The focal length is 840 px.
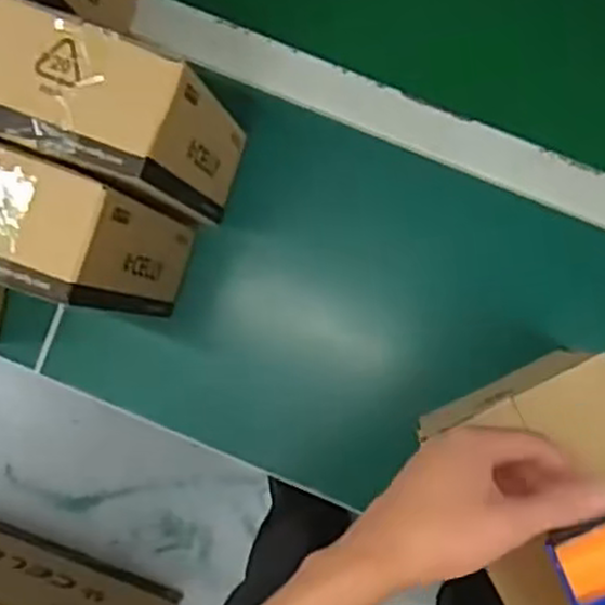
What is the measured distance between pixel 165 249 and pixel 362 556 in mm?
340

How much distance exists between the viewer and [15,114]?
1.829ft

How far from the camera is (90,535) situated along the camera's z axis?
1.530 m

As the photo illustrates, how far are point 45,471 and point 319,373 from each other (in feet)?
2.665

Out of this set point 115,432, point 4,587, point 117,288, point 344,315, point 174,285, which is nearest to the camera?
point 117,288

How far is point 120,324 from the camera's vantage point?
2.696ft

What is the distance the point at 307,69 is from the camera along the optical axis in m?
0.749

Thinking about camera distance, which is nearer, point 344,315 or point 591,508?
point 591,508

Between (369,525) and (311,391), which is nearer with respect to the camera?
(369,525)

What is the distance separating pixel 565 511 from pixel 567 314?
0.563 meters

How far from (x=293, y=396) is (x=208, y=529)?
2.072 ft

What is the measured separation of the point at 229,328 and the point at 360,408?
0.214 meters

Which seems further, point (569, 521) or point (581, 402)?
point (581, 402)

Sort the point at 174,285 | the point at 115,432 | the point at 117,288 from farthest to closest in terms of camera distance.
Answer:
the point at 115,432 > the point at 174,285 > the point at 117,288

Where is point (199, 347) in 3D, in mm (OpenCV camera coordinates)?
(-107, 50, 891)

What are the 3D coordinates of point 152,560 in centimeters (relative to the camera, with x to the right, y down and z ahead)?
(-27.3, 47.1, 151.6)

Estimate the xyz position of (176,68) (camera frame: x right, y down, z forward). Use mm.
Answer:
(-77, -143, 545)

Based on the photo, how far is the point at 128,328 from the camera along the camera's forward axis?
0.829 meters

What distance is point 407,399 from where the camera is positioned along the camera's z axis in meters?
1.030

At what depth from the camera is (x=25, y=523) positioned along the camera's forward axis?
1.600m

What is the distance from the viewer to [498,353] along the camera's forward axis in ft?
3.274

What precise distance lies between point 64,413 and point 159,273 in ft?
3.175

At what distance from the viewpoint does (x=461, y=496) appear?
43.3cm
